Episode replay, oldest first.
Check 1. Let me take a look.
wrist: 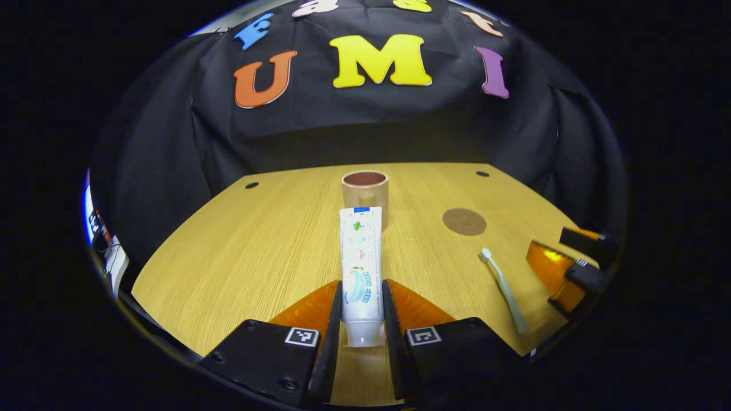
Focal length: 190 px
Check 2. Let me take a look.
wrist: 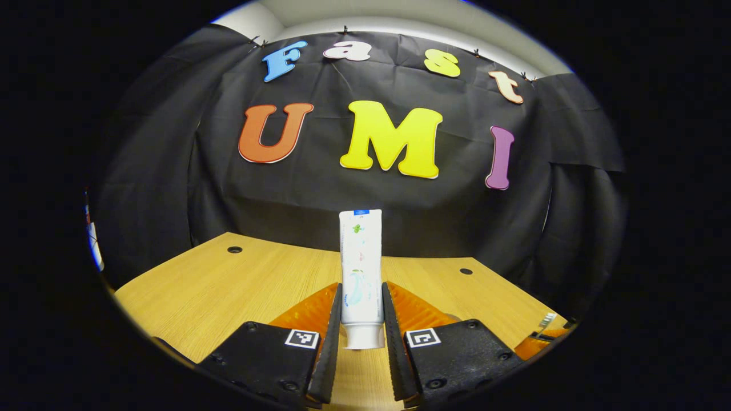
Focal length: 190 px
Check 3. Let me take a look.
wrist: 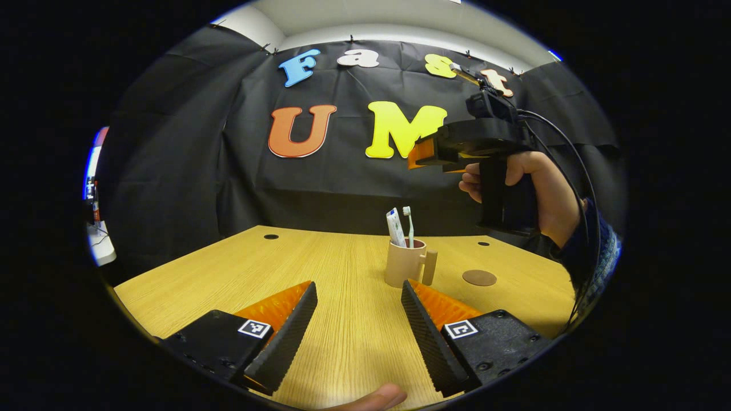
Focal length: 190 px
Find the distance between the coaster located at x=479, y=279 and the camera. approx. 32.3 cm
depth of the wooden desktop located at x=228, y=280 approx. 23.7 cm
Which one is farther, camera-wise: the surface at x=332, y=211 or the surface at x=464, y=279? the surface at x=332, y=211
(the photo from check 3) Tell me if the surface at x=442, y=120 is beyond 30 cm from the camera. yes
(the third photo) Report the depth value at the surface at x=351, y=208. approx. 67.5 cm
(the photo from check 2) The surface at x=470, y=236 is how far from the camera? approx. 63.1 cm
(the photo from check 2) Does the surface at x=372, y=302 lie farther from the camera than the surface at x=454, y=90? no
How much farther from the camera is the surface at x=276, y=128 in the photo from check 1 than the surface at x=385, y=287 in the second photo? 41.8 cm
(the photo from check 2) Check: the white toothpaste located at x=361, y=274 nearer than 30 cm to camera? yes
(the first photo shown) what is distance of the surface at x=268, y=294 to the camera approx. 19.4 cm
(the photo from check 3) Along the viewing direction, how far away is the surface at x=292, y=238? approx. 54.6 cm
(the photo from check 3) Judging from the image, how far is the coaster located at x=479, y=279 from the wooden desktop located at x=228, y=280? approx. 51.1 cm
